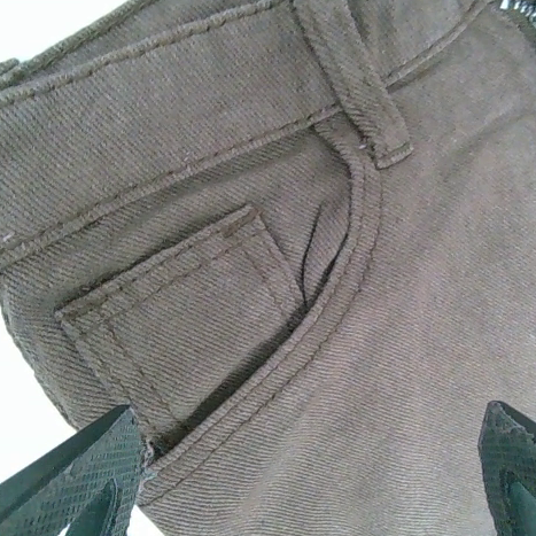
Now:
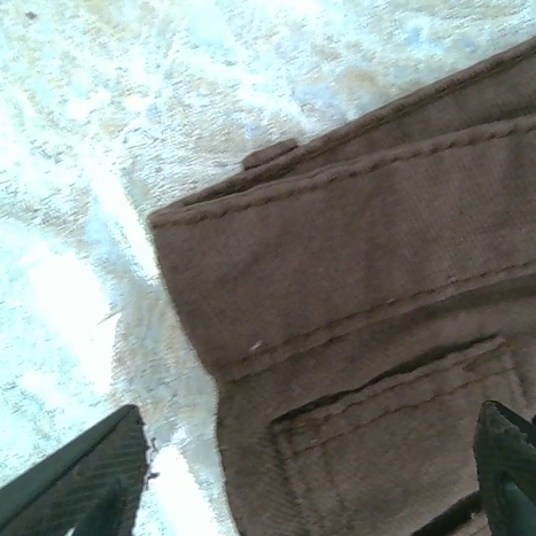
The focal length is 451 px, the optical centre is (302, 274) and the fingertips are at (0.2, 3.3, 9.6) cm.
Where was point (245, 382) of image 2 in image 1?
[10, 272]
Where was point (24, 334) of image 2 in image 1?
out of view
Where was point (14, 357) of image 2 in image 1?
out of view
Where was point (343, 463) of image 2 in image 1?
[132, 335]
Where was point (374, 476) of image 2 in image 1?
[165, 342]
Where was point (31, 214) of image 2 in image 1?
out of view
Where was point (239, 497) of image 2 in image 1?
[45, 381]
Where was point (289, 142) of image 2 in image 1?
[9, 62]
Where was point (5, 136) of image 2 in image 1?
out of view
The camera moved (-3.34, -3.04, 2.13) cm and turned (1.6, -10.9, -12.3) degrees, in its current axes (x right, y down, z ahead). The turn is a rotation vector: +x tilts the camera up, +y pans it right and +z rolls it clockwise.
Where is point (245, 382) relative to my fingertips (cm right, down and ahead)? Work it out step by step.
In image 1: (10, 272)
Lens distortion: small
With the camera's turn undone = (10, 272) rotated by (-1.6, 10.9, 12.3) degrees = (124, 237)
Disparity in y = 237 - 382 = -145 px
Pixels from centre = 237 - 274 = -37 px
Depth = (focal length * move down - pixels from centre * move ahead) / disparity = (451 * (-3.04) - (-37) * 2.13) / (-145) = (-1371.04 - (-78.81)) / (-145) = -1292.23 / (-145) = 8.9 cm
Right of the camera = (x - centre x) * depth / focal length = (245 - 302) * 8.9 / 451 = -1.1 cm
Down from the camera = (y - centre y) * depth / focal length = (382 - 274) * 8.9 / 451 = 2.1 cm
From the fingertips = (right, down, depth) - fingertips = (-1.1, 2.1, 8.9) - (0.2, 3.3, 9.6) = (-1.3, -1.2, -0.7) cm
Between the fingers? maybe
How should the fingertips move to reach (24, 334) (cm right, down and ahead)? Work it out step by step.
In image 1: out of view, so can't triangulate
Depth by eye ~ 10.2 cm
Right of the camera = (x - centre x) * depth / focal length = (24 - 302) * 10.2 / 451 = -6.3 cm
Down from the camera = (y - centre y) * depth / focal length = (334 - 274) * 10.2 / 451 = 1.4 cm
From the fingertips = (right, down, depth) - fingertips = (-6.3, 1.4, 10.2) - (0.2, 3.3, 9.6) = (-6.5, -1.9, 0.6) cm
Between the fingers? no
